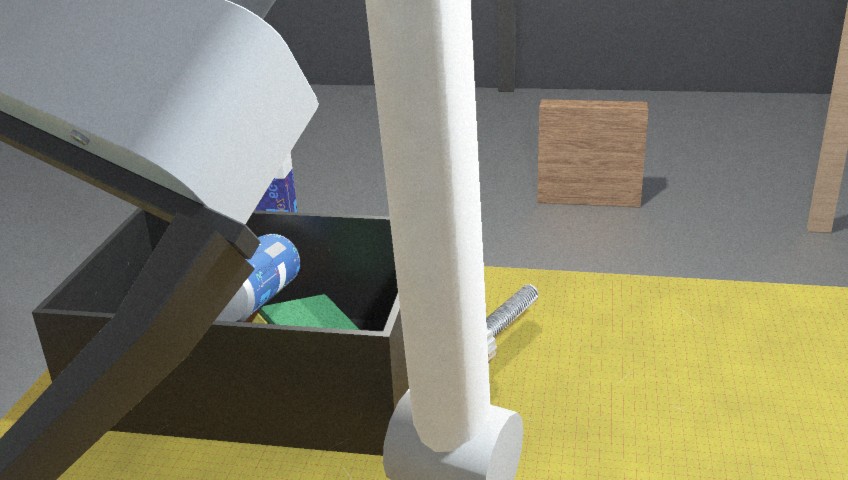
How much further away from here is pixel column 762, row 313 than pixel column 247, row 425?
Depth difference is 6.0 inches.
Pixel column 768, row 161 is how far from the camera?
It's 133.7 inches away.
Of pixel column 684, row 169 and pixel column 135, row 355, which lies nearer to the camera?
That would be pixel column 135, row 355.
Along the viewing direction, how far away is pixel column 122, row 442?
That's 30.5 inches.
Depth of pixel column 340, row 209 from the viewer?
Looks like 125.0 inches.
